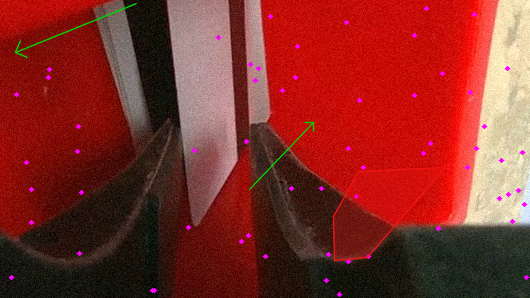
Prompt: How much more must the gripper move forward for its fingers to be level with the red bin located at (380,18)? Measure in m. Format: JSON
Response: {"estimate_m": 0.020}

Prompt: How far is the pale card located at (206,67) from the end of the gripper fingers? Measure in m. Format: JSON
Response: {"estimate_m": 0.024}

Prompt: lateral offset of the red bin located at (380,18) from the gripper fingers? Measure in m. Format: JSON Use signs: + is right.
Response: {"right_m": 0.044}

